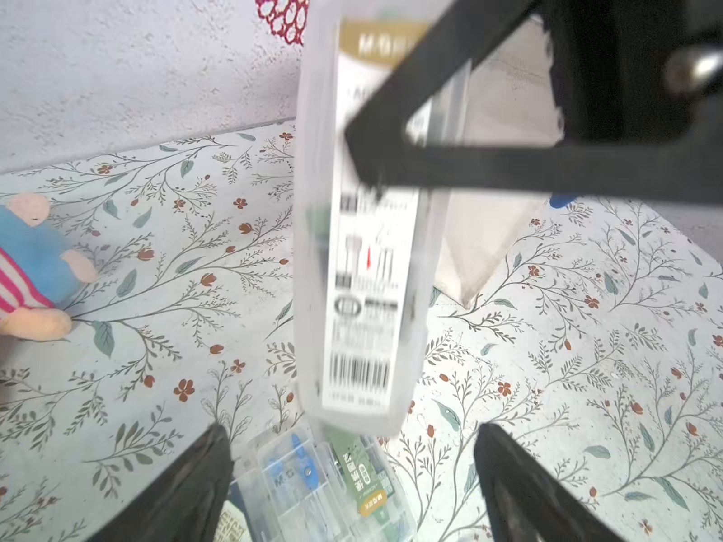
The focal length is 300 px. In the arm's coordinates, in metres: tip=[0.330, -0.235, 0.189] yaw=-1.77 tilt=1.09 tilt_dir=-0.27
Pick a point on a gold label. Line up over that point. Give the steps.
Gold label: at (378, 42)
Where the gripper would land: (335, 473)
Error right in the picture ≈ -0.006 m, after correcting for the viewing angle (in raw pixels, the point is right of the landing spot)
Error up in the picture ≈ 0.067 m
Picture right, in the arm's axes = (cos(yaw), sin(yaw)) = (cos(-1.77), sin(-1.77)) = (-0.198, -0.980)
Picture up, in the arm's axes = (-sin(yaw), cos(yaw)) = (0.980, -0.198)
Move = error right × picture right + error up × picture up = -0.006 × (-0.198, -0.980) + 0.067 × (0.980, -0.198) = (0.067, -0.007) m
Goal = tip + move = (0.330, -0.235) + (0.067, -0.007) = (0.397, -0.242) m
Distance to move = √(0.067² + (-0.007)²) = 0.067 m
Lined up to begin with (within 0.02 m)? 0.067 ≥ 0.02, so no
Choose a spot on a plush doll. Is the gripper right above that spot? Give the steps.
Plush doll: at (17, 268)
Where the gripper would land: (335, 473)
Error right in the picture ≈ -0.248 m
Error up in the picture ≈ 0.118 m
Picture right, in the arm's axes = (cos(yaw), sin(yaw)) = (cos(-1.77), sin(-1.77)) = (-0.198, -0.980)
Picture up, in the arm's axes = (-sin(yaw), cos(yaw)) = (0.980, -0.198)
Move = error right × picture right + error up × picture up = -0.248 × (-0.198, -0.980) + 0.118 × (0.980, -0.198) = (0.165, 0.220) m
Goal = tip + move = (0.330, -0.235) + (0.165, 0.220) = (0.495, -0.015) m
Distance to move = √(0.165² + 0.220²) = 0.275 m
Lined up (within 0.02 m)? 0.275 ≥ 0.02, so no
